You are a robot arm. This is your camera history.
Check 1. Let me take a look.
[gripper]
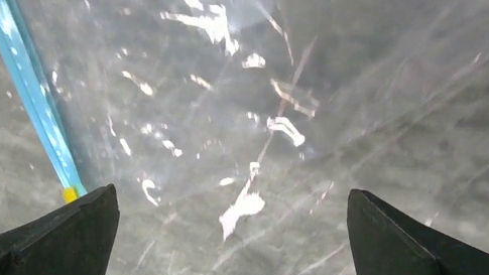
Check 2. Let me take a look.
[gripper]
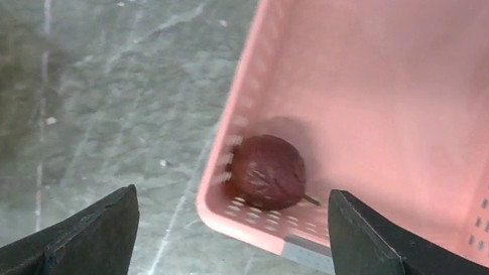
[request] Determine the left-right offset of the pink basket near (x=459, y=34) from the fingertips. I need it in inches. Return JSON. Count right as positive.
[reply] {"right_in": 6.8}
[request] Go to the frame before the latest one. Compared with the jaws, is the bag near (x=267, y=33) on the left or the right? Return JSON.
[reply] {"estimate": "right"}
